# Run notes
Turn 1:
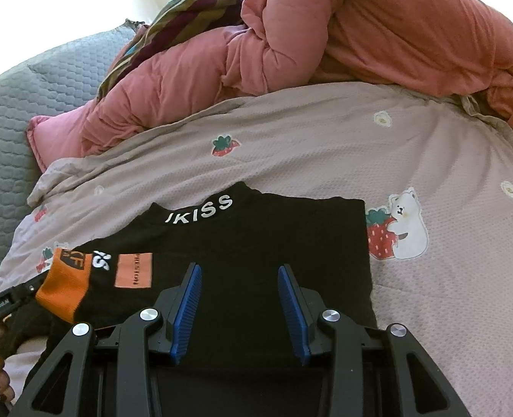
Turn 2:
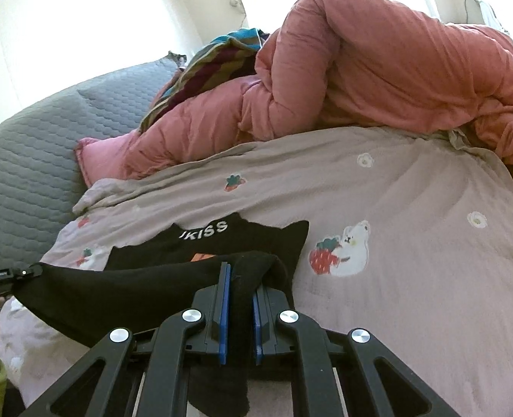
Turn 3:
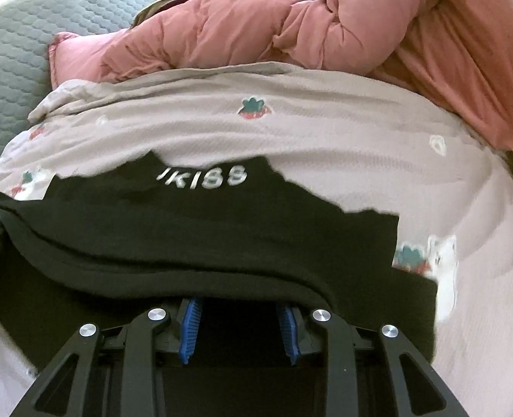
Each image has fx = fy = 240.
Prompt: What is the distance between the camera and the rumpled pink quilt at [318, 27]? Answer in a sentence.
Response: The image puts the rumpled pink quilt at [318, 27] at a depth of 29.3 centimeters.

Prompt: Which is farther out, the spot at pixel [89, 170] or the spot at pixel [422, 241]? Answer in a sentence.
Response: Depth comparison of the spot at pixel [89, 170] and the spot at pixel [422, 241]: the farther is the spot at pixel [89, 170].

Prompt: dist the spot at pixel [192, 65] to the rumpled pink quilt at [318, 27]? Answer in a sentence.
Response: Measured point to point, the spot at pixel [192, 65] and the rumpled pink quilt at [318, 27] are 25.0 centimeters apart.

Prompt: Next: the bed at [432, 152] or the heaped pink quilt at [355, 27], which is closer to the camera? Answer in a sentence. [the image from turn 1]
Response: Of the heaped pink quilt at [355, 27] and the bed at [432, 152], the one nearer the lens is the bed.

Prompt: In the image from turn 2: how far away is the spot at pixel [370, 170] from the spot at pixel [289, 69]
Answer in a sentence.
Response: The spot at pixel [289, 69] and the spot at pixel [370, 170] sit about 27.3 centimeters from each other.

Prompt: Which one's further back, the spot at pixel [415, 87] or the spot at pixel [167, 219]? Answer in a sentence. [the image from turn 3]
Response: For the spot at pixel [415, 87] versus the spot at pixel [167, 219], the deeper object is the spot at pixel [415, 87].

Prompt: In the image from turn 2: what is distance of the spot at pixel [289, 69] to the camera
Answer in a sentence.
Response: The camera sees the spot at pixel [289, 69] at a depth of 44.5 centimeters.

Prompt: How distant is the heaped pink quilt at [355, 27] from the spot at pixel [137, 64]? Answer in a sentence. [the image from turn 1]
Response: distance from the spot at pixel [137, 64] to the heaped pink quilt at [355, 27] is roughly 53.4 centimeters

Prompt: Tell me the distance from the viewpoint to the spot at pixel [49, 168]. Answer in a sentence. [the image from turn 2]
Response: The spot at pixel [49, 168] has a depth from the camera of 67.9 centimeters.

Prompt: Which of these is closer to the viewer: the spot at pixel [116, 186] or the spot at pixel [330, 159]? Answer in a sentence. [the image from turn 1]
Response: For the spot at pixel [116, 186] versus the spot at pixel [330, 159], closer to the camera is the spot at pixel [330, 159].

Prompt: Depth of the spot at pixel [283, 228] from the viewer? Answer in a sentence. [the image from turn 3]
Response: The depth of the spot at pixel [283, 228] is 18.2 centimeters.

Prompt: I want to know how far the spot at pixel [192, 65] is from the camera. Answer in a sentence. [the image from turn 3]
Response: The spot at pixel [192, 65] lies at roughly 38.9 centimeters from the camera.

